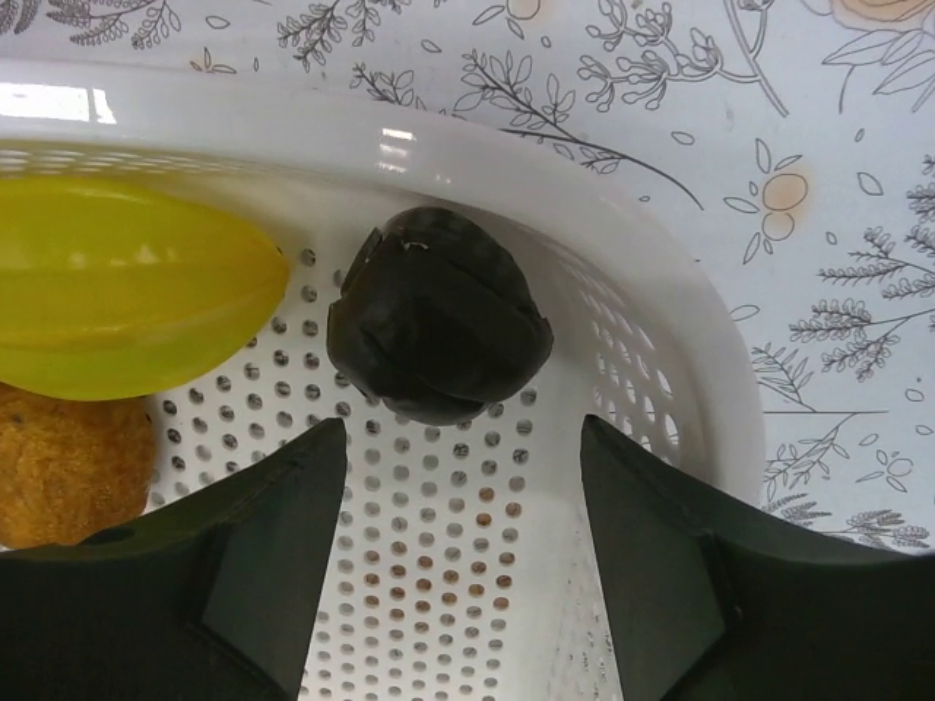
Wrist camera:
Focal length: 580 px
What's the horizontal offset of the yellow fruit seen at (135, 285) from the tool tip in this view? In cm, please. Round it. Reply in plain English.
8 cm to the left, roughly.
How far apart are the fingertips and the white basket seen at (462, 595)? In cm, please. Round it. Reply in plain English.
That's about 11 cm.
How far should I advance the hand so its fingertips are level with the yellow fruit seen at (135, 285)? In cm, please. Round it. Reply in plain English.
2 cm from the fingertips.
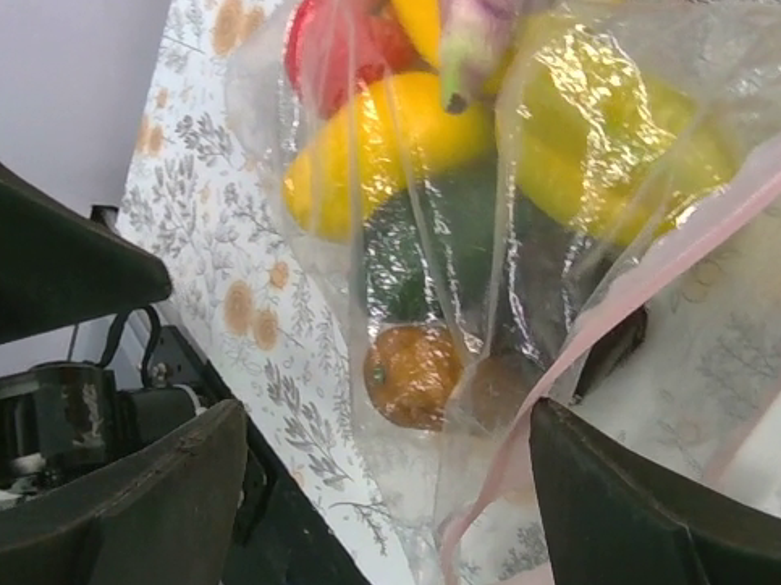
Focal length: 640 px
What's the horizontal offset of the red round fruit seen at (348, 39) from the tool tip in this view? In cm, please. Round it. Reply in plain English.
2 cm to the left, roughly.
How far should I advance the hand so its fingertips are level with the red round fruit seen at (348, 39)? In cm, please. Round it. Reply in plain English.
20 cm from the fingertips.
